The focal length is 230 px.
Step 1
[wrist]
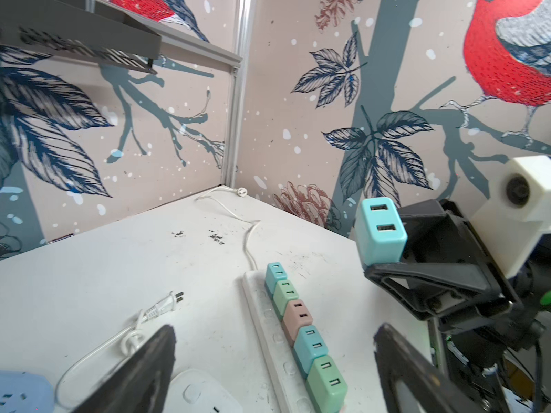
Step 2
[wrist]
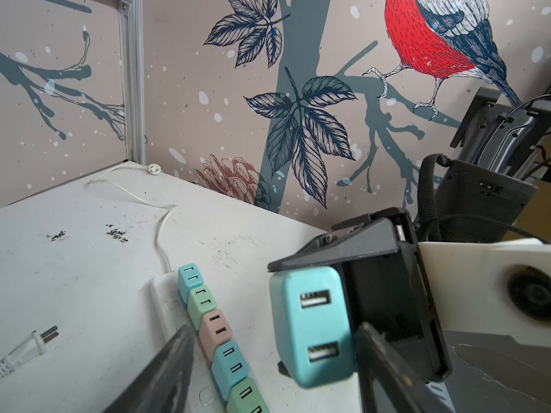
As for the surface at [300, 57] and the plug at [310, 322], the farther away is the surface at [300, 57].
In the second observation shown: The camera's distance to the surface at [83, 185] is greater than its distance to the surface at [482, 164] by 0.29 m.
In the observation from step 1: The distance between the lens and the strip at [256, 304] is 0.39 m.
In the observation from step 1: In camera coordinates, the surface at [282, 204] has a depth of 0.87 m.
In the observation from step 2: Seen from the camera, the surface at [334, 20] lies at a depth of 0.50 m.
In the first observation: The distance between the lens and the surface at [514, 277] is 0.20 m.
